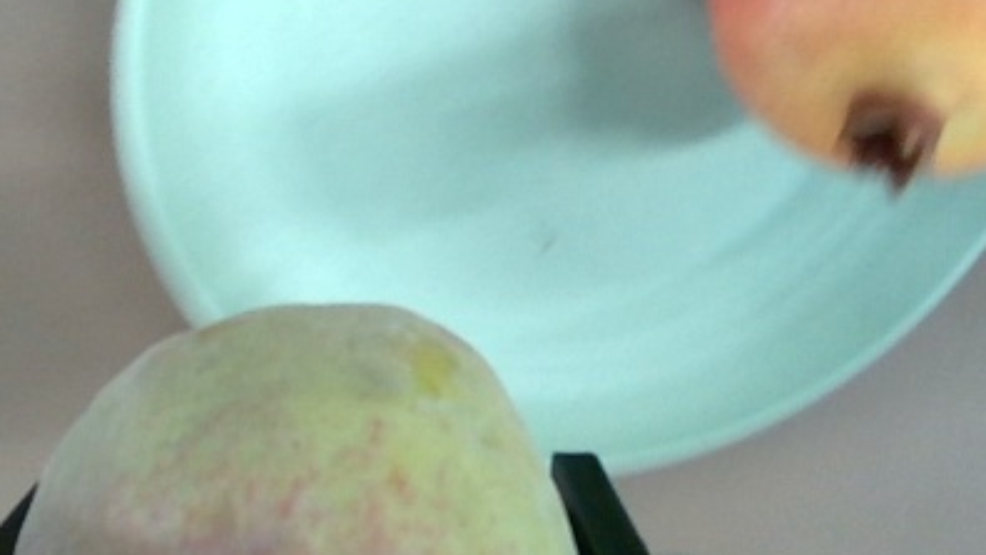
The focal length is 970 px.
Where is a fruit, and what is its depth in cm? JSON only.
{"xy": [295, 523], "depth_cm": 9.5}
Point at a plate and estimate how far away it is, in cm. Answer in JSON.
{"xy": [417, 75], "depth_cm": 23.6}
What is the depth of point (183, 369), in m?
0.113
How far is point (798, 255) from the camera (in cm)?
26.7
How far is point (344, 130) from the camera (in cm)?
23.9
